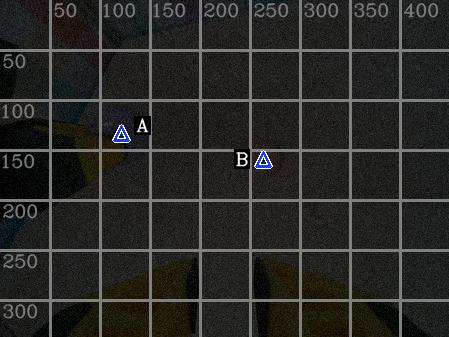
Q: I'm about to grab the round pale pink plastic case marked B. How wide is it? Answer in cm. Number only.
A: 5
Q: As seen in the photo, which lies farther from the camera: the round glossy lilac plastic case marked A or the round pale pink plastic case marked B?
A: round pale pink plastic case
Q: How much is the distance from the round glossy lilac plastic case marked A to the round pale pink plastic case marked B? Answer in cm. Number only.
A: 20
